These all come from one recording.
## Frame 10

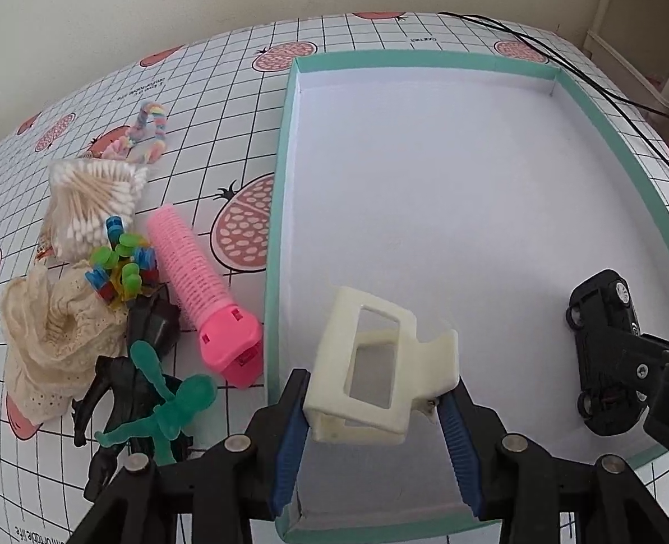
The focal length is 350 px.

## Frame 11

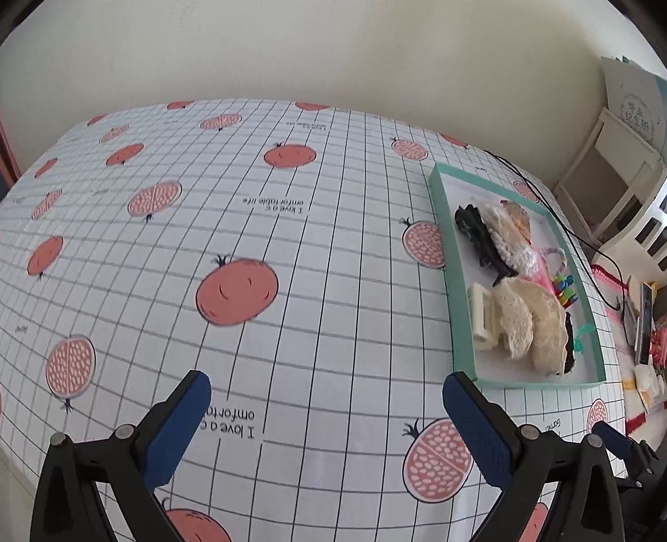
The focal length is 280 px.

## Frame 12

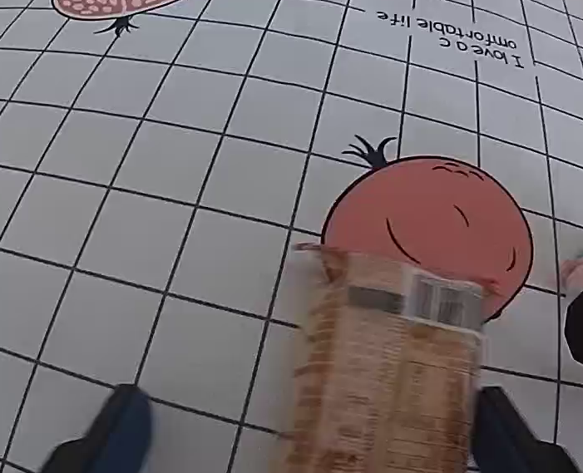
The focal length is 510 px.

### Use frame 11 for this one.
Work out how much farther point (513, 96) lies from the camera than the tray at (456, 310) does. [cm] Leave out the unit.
18.3

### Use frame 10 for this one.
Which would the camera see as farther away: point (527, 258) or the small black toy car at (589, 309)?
point (527, 258)

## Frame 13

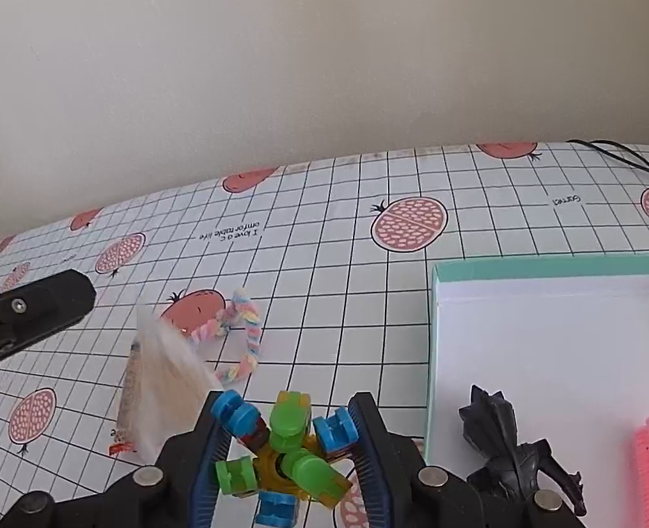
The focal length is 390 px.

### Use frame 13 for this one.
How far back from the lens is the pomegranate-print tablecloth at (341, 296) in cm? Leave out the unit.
28.6

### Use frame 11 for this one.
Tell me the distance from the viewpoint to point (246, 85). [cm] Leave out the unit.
47.8

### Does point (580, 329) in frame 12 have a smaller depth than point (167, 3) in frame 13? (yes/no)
yes

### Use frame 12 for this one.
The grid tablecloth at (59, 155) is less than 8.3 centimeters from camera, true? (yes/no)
no

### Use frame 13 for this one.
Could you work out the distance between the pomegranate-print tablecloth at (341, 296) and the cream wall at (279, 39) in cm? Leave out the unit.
30.8

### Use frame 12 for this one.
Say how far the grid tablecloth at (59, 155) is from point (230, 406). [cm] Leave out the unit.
10.2

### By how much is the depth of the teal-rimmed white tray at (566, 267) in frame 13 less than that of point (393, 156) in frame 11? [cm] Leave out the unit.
16.9

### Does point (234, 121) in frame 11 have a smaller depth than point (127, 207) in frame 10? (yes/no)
no

